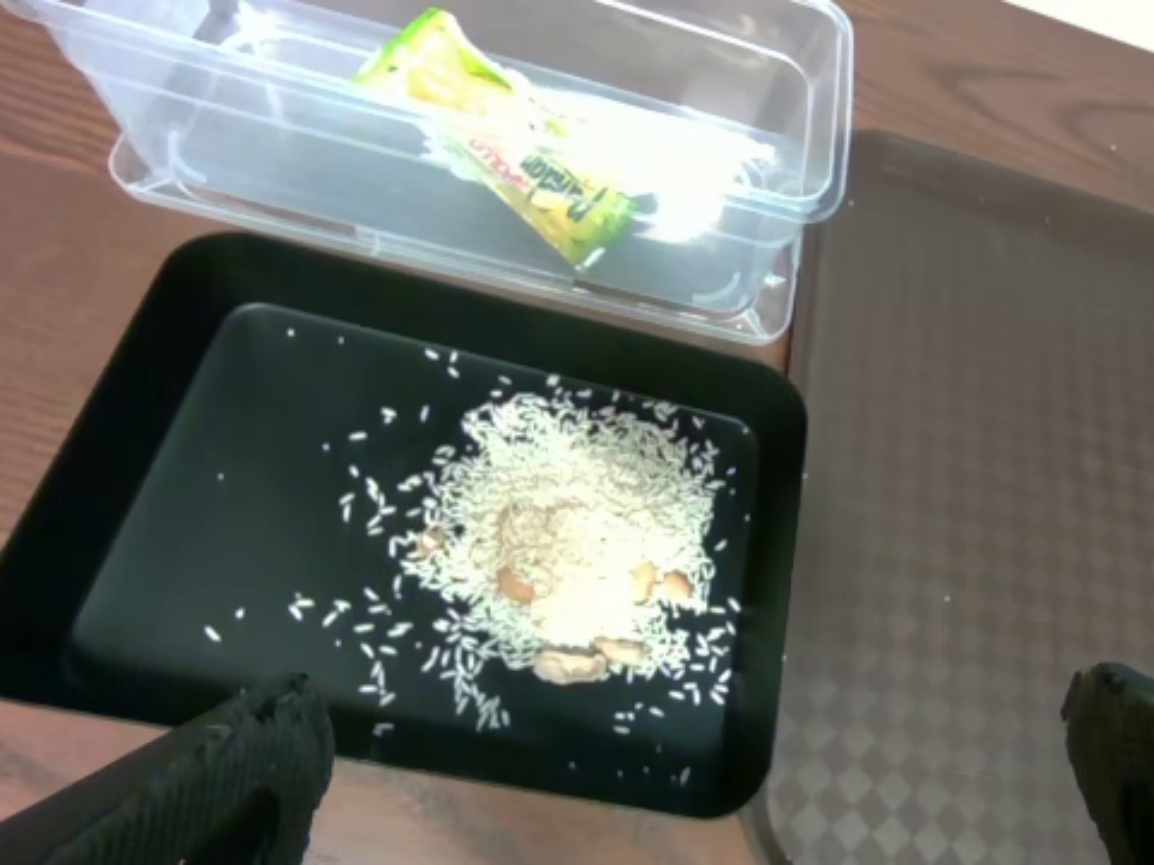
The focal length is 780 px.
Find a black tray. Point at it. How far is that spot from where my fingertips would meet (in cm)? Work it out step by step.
Where the fingertips would meet: pixel (686, 710), depth ≈ 9.5 cm
Black tray: pixel (183, 527), depth ≈ 30.4 cm
Ahead = object depth − fingertip depth = 30.4 − 9.5 = 20.9 cm
Right of the fingertips ≈ -19.9 cm
Down from the fingertips ≈ 0.3 cm
Distance = √(ahead² + right² + down²) = √(20.9² + (-19.9)² + 0.3²) = 28.9 cm
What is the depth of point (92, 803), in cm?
6.2
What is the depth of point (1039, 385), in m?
0.427
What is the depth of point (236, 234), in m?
0.318
